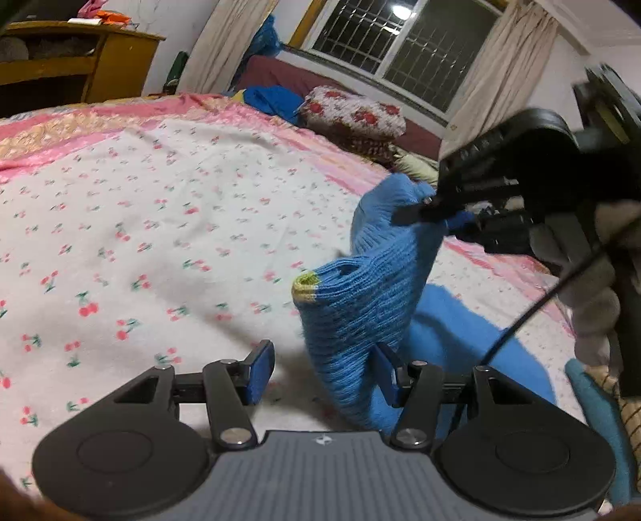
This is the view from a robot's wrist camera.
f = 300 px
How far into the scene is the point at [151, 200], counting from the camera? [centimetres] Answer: 24.8 centimetres
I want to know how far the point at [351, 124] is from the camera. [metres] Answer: 1.479 metres
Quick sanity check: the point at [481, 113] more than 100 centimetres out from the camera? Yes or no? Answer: yes
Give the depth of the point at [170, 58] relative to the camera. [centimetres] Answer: 155.0 centimetres
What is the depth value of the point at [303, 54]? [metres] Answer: 1.805 metres
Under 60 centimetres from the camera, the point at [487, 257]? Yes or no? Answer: no
